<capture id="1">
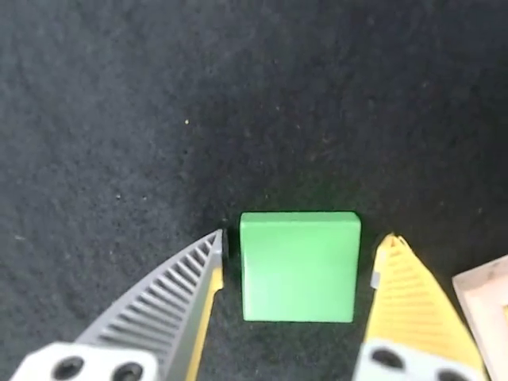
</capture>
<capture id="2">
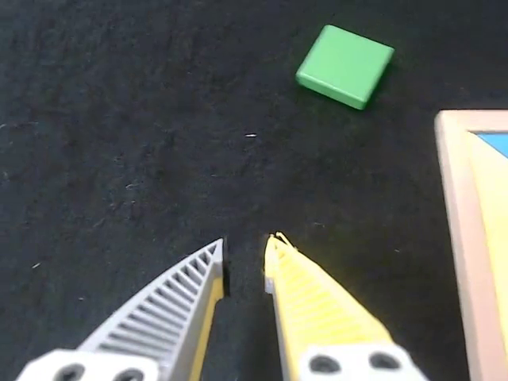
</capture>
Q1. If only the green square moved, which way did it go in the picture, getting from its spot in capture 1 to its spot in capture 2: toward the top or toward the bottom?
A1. toward the top

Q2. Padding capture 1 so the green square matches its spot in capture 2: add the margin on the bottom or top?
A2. bottom

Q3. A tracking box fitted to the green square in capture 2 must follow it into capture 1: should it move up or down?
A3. down

